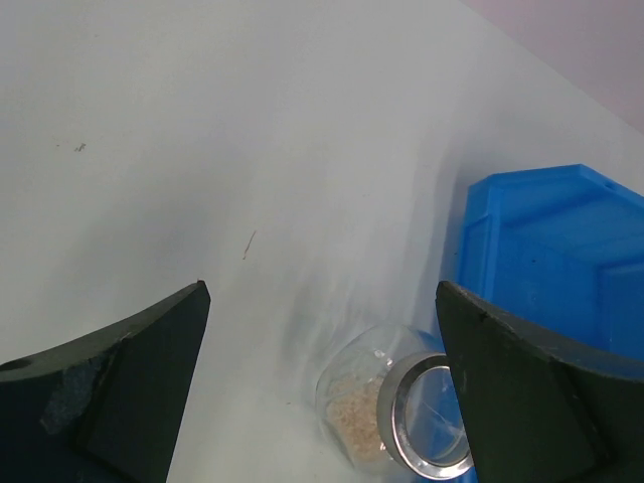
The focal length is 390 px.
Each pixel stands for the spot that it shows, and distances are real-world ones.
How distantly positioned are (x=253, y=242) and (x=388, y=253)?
4.75 inches

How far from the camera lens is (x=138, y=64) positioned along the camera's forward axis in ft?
1.005

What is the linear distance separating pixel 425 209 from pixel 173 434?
11.98 inches

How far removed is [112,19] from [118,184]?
0.453 feet

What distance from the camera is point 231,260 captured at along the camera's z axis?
0.299 metres

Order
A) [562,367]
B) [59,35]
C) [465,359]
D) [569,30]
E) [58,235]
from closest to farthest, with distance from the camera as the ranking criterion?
[562,367], [465,359], [58,235], [59,35], [569,30]

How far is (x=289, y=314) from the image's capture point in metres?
0.306

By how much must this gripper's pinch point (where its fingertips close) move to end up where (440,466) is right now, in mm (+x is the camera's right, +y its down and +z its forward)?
(66, 105, 67)

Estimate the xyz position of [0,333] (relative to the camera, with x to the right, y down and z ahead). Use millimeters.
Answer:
(-200, 55, 239)

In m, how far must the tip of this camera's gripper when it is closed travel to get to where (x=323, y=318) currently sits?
0.171

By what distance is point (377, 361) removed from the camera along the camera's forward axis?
29.4 centimetres

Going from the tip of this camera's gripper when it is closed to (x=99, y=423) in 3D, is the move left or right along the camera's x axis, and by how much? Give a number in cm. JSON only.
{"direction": "left", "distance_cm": 4.7}

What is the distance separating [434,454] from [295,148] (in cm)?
25.0

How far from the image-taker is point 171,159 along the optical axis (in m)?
0.299

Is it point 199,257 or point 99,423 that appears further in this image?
point 199,257

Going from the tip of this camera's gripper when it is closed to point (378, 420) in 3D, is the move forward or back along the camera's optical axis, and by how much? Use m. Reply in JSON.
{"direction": "forward", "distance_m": 0.070}

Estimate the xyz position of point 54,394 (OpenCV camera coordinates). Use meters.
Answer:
(-0.050, 0.028, 0.072)

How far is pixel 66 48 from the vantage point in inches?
11.43

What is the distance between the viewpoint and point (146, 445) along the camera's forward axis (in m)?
0.104

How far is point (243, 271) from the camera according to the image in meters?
0.300

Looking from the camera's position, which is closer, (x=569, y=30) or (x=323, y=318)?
(x=323, y=318)

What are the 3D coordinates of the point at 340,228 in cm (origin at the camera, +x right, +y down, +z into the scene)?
(1.3, -1.4, 33.8)

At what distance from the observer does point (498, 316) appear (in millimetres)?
102

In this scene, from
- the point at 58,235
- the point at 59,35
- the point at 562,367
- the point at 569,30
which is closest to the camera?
the point at 562,367

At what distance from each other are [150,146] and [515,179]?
0.968 ft

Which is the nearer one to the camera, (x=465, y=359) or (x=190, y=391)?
(x=465, y=359)

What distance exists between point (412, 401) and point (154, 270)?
0.634 feet
